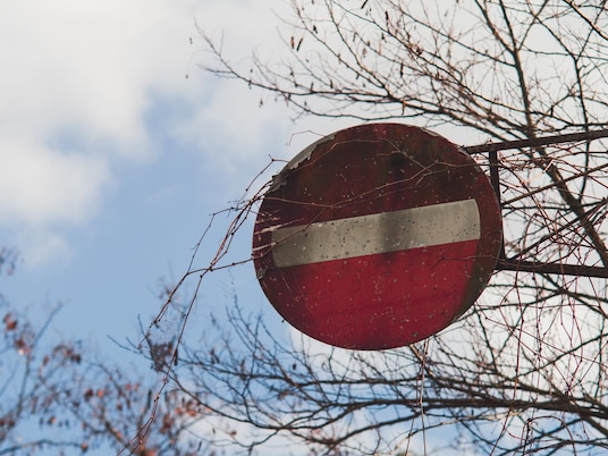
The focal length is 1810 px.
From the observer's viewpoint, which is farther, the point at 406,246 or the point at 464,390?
the point at 464,390

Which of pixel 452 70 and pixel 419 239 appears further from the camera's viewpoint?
pixel 452 70

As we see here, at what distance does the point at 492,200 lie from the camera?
24.9 feet

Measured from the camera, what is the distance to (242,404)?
54.9 ft

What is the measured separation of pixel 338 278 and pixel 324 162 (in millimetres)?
509

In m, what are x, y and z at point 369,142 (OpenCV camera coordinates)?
(0.28, -0.37, 7.82)

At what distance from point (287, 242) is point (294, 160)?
36 cm

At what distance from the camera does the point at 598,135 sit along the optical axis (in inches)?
302

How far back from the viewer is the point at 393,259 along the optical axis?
7.75 m

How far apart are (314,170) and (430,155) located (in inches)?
21.1

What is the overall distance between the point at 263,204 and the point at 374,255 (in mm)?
584

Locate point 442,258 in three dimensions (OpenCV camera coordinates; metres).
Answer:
(0.59, 0.13, 7.68)

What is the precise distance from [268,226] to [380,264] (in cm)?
56

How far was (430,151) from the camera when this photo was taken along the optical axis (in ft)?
25.3

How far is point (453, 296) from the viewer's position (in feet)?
25.1

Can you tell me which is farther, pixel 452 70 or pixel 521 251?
pixel 452 70

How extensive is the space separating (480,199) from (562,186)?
8233mm

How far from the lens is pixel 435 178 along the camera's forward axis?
771 cm

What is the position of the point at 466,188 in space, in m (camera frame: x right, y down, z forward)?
(0.69, -0.17, 7.66)

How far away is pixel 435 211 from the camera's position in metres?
7.73

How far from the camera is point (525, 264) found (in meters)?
8.08
